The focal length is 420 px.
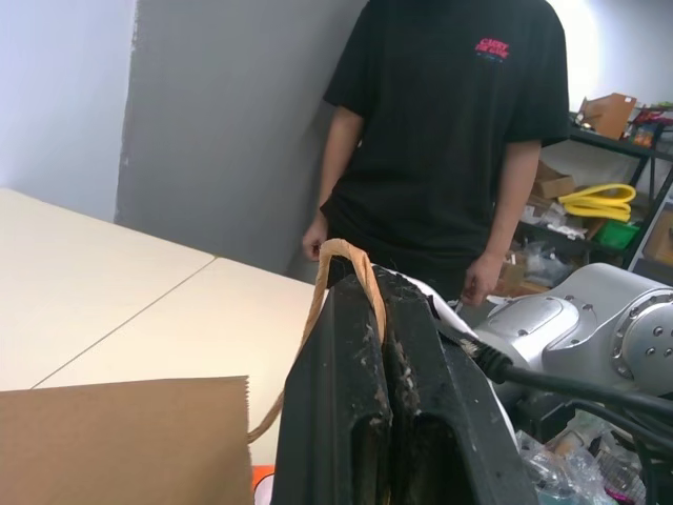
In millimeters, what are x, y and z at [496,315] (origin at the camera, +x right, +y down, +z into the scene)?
(91, 34, 236)

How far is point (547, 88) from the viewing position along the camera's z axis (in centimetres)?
84.9

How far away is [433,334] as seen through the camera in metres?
0.068

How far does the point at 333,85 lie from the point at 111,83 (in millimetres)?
442

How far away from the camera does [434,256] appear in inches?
36.85

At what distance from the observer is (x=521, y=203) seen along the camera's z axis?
95.2cm

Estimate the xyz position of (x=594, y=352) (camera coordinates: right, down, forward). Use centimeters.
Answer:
(12.6, 4.8, 20.2)

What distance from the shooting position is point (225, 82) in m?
0.846

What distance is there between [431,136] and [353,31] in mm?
282

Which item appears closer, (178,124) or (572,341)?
(572,341)

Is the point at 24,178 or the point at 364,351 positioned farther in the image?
the point at 24,178

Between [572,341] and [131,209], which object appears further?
[131,209]

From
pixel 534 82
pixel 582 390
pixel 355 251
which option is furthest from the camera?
pixel 534 82

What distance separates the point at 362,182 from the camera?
0.935 m

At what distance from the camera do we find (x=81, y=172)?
30.87 inches

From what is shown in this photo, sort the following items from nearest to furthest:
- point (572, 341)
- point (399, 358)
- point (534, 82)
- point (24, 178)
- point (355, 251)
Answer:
1. point (399, 358)
2. point (355, 251)
3. point (572, 341)
4. point (24, 178)
5. point (534, 82)

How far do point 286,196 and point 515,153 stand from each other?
0.520 m

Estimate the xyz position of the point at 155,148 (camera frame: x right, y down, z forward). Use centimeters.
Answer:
(-38.5, -22.6, 86.6)

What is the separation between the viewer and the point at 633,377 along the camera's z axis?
0.206 meters

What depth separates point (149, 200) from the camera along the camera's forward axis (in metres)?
0.902

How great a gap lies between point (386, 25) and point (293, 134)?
296mm

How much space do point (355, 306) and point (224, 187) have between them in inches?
35.12

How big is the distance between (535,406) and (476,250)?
805 millimetres
